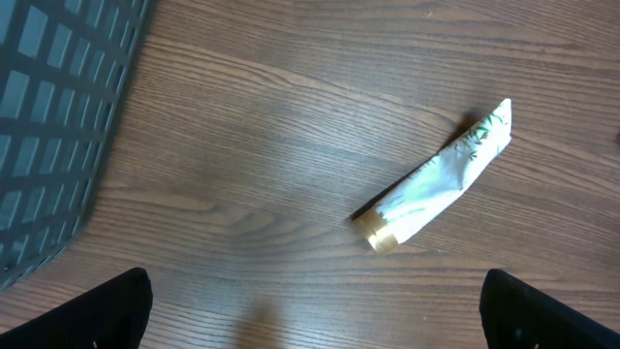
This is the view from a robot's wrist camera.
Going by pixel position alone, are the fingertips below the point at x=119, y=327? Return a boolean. false
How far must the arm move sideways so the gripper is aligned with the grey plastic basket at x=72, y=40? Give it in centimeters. left: 15.4 cm
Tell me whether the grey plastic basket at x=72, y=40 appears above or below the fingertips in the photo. above
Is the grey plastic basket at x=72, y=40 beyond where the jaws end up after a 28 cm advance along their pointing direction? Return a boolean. false
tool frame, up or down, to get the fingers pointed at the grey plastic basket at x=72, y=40 up
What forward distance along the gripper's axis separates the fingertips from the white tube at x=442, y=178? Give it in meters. 0.236 m
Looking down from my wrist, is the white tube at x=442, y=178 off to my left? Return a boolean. false
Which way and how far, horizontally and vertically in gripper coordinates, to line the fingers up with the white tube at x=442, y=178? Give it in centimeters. right: 14.3 cm, down: 8.2 cm
